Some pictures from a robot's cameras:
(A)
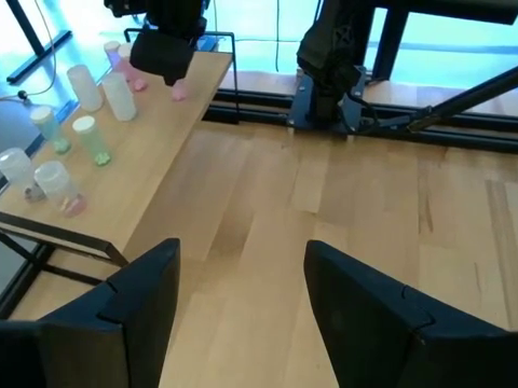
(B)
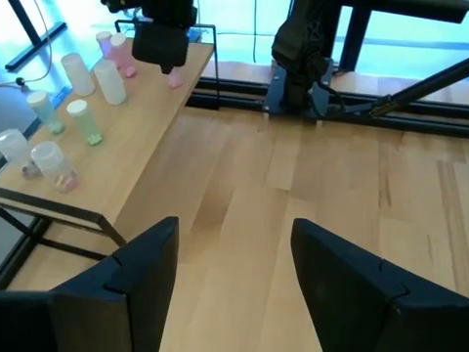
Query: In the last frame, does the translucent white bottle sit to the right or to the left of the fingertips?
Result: Left.
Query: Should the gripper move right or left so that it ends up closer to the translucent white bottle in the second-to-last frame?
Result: Left.
